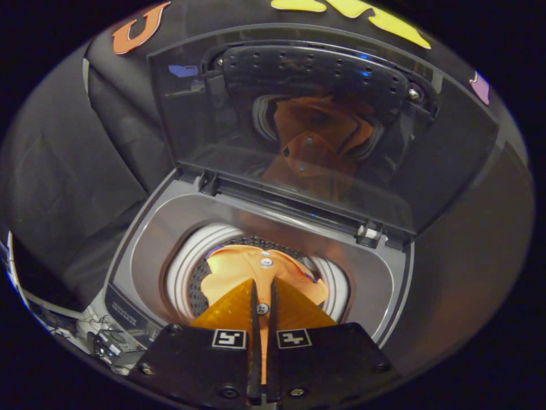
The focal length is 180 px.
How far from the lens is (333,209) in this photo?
0.22m

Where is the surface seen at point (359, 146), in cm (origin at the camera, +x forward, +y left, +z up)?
(15.4, -8.4, 6.4)

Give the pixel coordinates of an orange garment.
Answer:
[244,270]

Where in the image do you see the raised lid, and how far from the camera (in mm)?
[318, 131], 155 mm

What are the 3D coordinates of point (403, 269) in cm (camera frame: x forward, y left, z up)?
(17.8, -17.1, -9.4)

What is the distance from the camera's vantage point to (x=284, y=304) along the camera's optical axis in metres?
0.10

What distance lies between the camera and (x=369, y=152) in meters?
0.15

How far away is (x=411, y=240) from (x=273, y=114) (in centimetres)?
24.9

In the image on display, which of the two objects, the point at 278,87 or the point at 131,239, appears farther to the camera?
the point at 131,239

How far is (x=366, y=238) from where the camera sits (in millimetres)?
203

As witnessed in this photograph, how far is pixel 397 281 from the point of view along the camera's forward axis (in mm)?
168

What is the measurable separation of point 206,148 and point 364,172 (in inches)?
7.27

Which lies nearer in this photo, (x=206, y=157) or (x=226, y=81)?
(x=226, y=81)

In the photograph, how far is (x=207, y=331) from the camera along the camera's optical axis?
6.1cm

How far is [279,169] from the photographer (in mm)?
206

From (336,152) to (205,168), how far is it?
163mm

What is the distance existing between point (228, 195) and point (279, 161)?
82mm

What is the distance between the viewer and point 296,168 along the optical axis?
0.20 metres

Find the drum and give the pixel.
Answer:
(190, 267)
